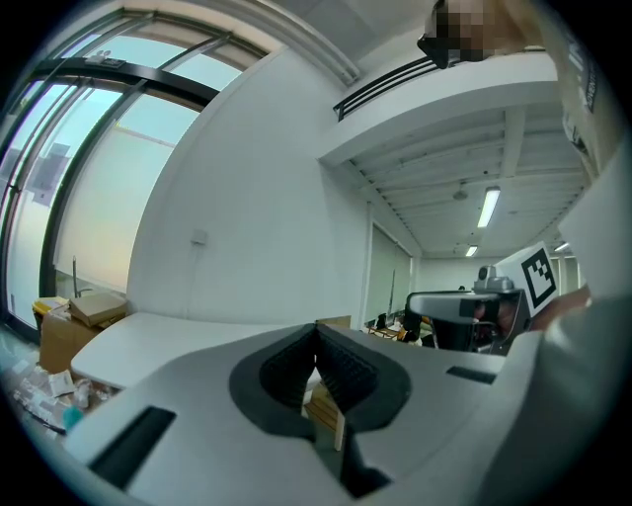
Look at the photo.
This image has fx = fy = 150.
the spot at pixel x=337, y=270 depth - 155 cm
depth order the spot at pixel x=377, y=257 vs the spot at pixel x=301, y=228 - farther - the spot at pixel x=377, y=257
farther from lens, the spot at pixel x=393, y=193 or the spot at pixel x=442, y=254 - the spot at pixel x=442, y=254
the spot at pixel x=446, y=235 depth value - 291 cm
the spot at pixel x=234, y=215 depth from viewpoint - 90 cm
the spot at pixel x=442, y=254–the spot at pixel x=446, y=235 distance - 114 cm
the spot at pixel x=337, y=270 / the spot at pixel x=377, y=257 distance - 137 cm
